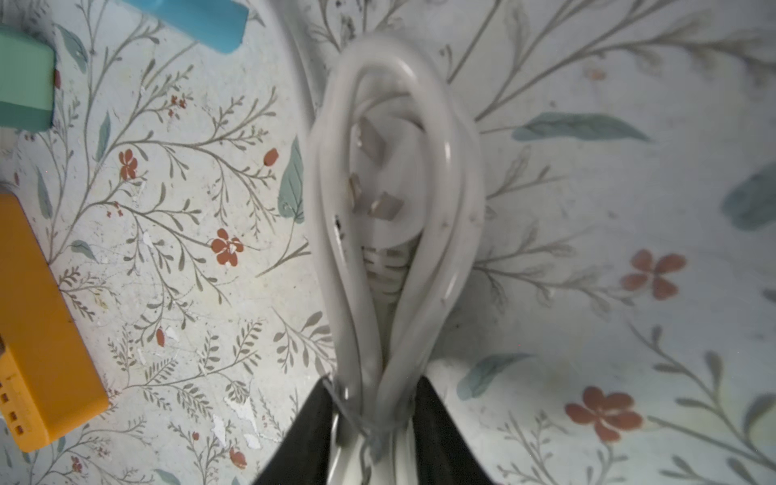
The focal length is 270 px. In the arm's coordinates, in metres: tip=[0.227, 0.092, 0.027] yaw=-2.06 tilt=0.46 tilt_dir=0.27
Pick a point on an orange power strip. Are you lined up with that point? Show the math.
Orange power strip: at (52, 393)
Going straight down, the gripper lands at: (377, 393)
Gap right in the picture ≈ -0.217 m
Gap up in the picture ≈ -0.053 m
Picture right, in the arm's axes = (cos(yaw), sin(yaw)) = (cos(-2.06), sin(-2.06)) = (-0.470, -0.883)
Picture up, in the arm's axes = (-sin(yaw), cos(yaw)) = (0.883, -0.470)
Move = gap right × picture right + gap up × picture up = -0.217 × (-0.470, -0.883) + (-0.053) × (0.883, -0.470) = (0.055, 0.217) m
Target = tip + move = (0.227, 0.092) + (0.055, 0.217) = (0.282, 0.309) m
Distance to move = √(0.055² + 0.217²) = 0.224 m
Lined up (within 0.02 m)? 0.224 ≥ 0.02, so no
